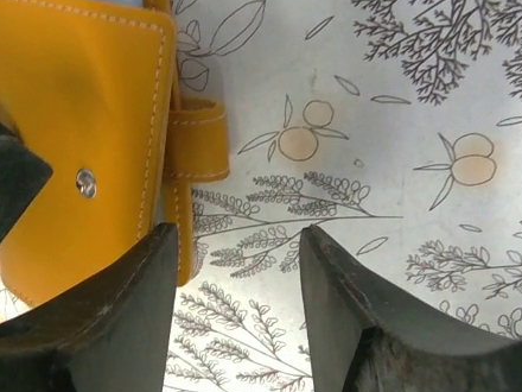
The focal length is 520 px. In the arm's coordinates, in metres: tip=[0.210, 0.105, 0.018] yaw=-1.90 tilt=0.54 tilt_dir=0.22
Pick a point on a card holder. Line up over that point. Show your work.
Card holder: pixel (63, 35)
Where the gripper would land: (253, 213)
Offset right in the image ≈ -0.042 m
Offset up in the image ≈ 0.059 m
Image right, in the arm's axes = (cos(yaw), sin(yaw)) = (cos(-1.90), sin(-1.90)) = (-0.323, -0.946)
Image up, in the arm's axes = (-sin(yaw), cos(yaw)) = (0.946, -0.323)
Move = offset right × image right + offset up × image up = -0.042 × (-0.323, -0.946) + 0.059 × (0.946, -0.323) = (0.069, 0.021) m
Goal = tip + move = (0.210, 0.105) + (0.069, 0.021) = (0.279, 0.126) m
Distance to move = √(0.069² + 0.021²) = 0.072 m
Already lined up (within 0.02 m)? 0.072 ≥ 0.02, so no
